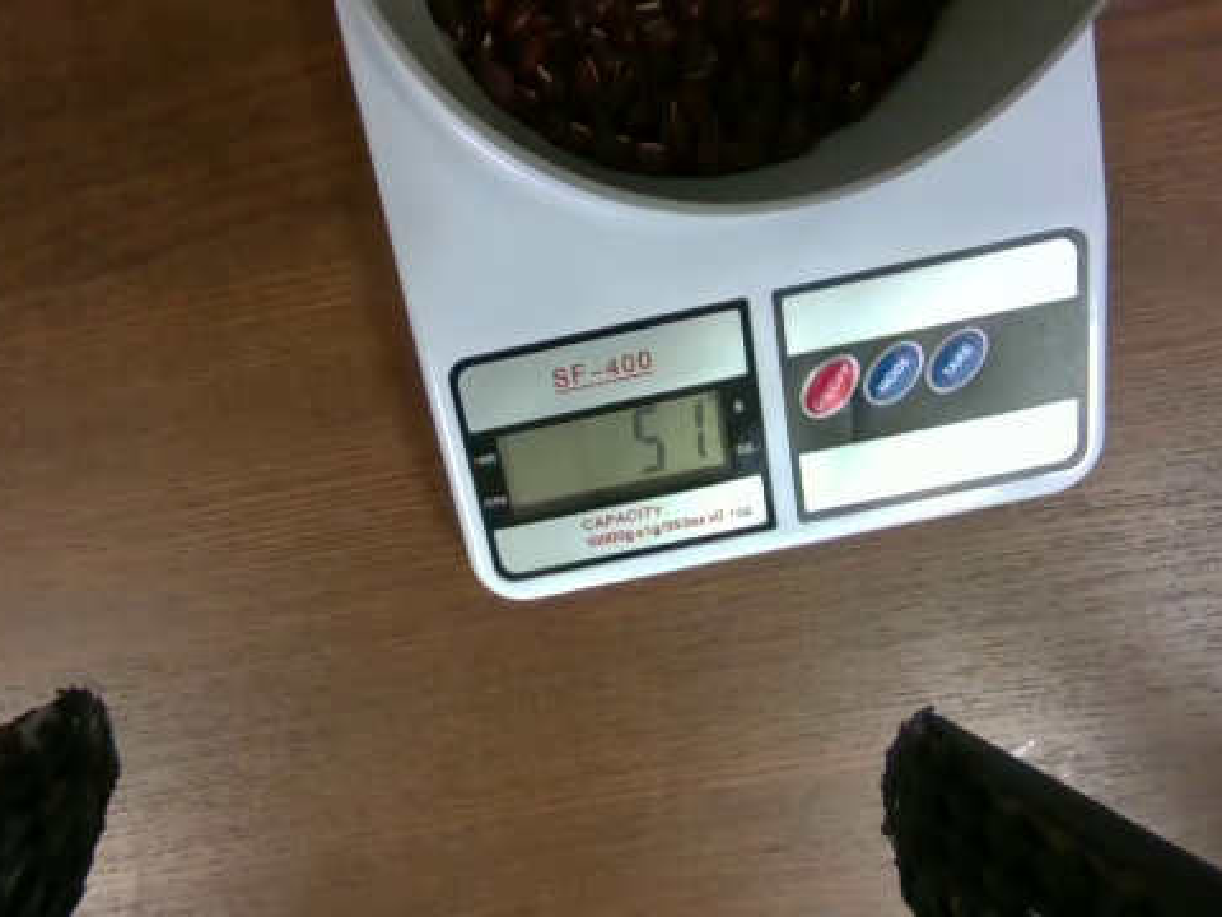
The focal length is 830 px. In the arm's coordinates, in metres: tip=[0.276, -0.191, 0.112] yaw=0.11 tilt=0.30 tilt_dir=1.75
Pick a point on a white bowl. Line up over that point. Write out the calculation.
White bowl: pixel (986, 115)
Going straight down, the gripper lands at: (522, 535)
Offset right in the image ≈ 0.067 m
Offset up in the image ≈ 0.079 m
Image right, in the arm's axes = (cos(yaw), sin(yaw)) = (cos(0.11), sin(0.11)) = (0.994, 0.110)
Image up, in the arm's axes = (-sin(yaw), cos(yaw)) = (-0.110, 0.994)
Move = offset right × image right + offset up × image up = 0.067 × (0.994, 0.110) + 0.079 × (-0.110, 0.994) = (0.058, 0.086) m
Goal = tip + move = (0.276, -0.191) + (0.058, 0.086) = (0.334, -0.105) m
Distance to move = √(0.058² + 0.086²) = 0.104 m
Lined up before moving (within 0.02 m)? 0.104 ≥ 0.02, so no
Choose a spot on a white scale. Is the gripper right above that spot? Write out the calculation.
White scale: pixel (721, 332)
Going straight down, the gripper lands at: (522, 535)
Offset right in the image ≈ 0.044 m
Offset up in the image ≈ 0.049 m
Image right, in the arm's axes = (cos(yaw), sin(yaw)) = (cos(0.11), sin(0.11)) = (0.994, 0.110)
Image up, in the arm's axes = (-sin(yaw), cos(yaw)) = (-0.110, 0.994)
Move = offset right × image right + offset up × image up = 0.044 × (0.994, 0.110) + 0.049 × (-0.110, 0.994) = (0.038, 0.054) m
Goal = tip + move = (0.276, -0.191) + (0.038, 0.054) = (0.314, -0.137) m
Distance to move = √(0.038² + 0.054²) = 0.066 m
Lined up (within 0.02 m)? 0.066 ≥ 0.02, so no
